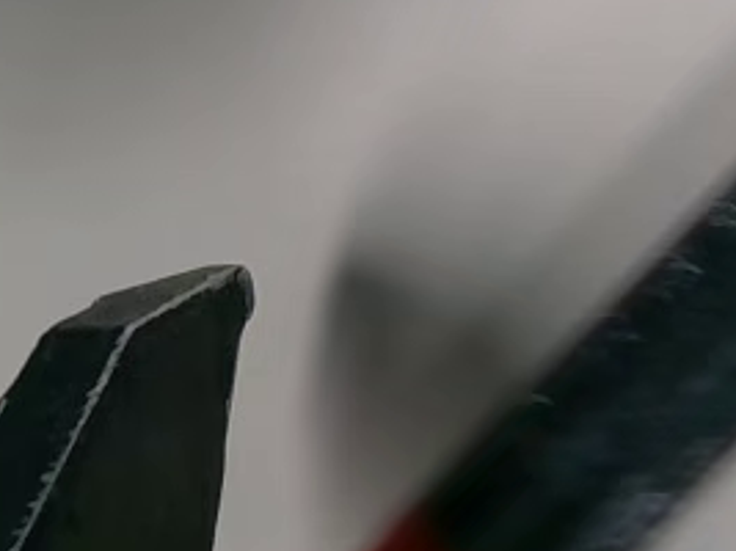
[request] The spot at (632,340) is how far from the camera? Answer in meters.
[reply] 0.101
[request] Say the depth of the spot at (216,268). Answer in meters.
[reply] 0.106
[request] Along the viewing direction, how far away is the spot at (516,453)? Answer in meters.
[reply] 0.097
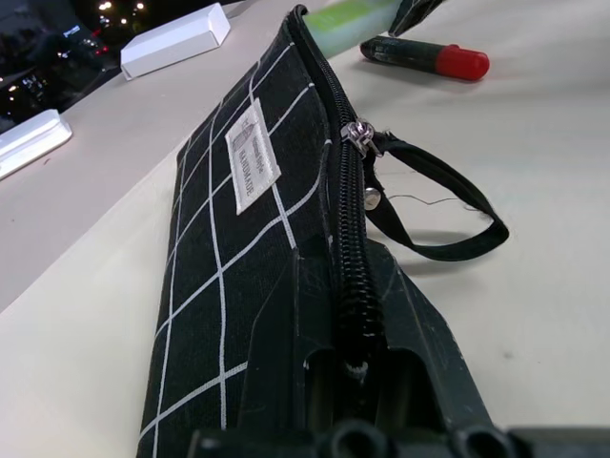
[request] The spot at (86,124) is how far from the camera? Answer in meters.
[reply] 0.512
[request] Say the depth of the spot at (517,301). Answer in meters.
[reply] 0.126
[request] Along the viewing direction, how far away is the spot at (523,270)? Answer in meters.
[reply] 0.132
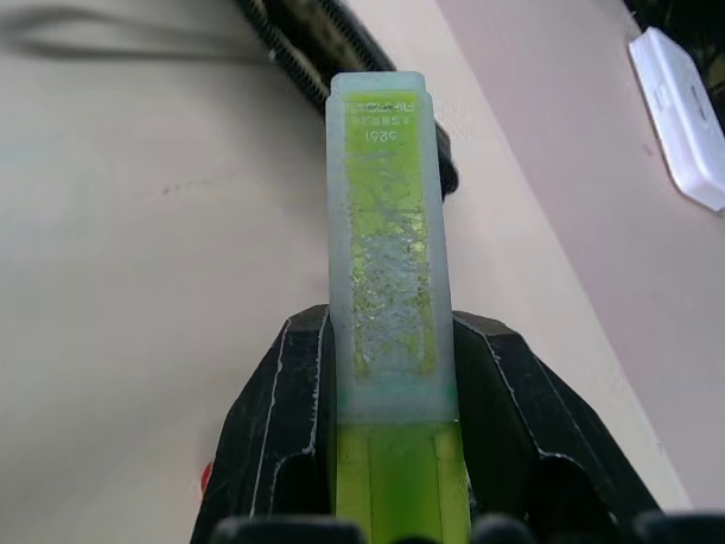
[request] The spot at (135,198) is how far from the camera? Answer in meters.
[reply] 0.160
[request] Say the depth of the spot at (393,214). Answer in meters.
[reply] 0.098
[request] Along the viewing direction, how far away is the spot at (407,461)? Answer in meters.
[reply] 0.083
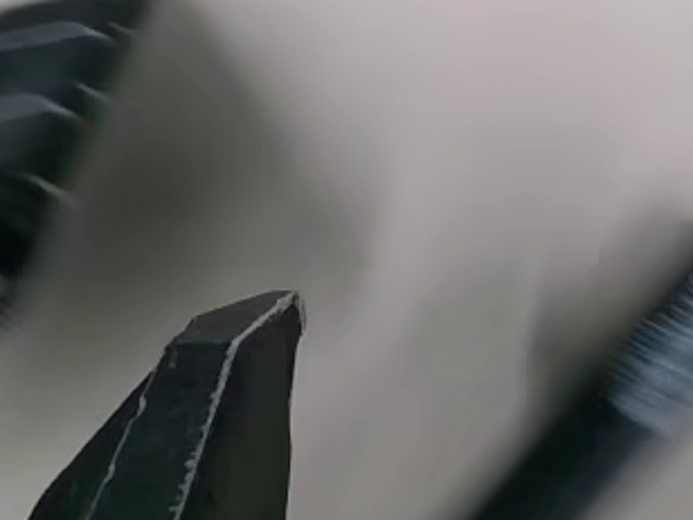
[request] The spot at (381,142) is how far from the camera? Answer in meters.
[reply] 0.186
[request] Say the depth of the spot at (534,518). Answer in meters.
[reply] 0.142
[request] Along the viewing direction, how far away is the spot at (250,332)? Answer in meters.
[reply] 0.083
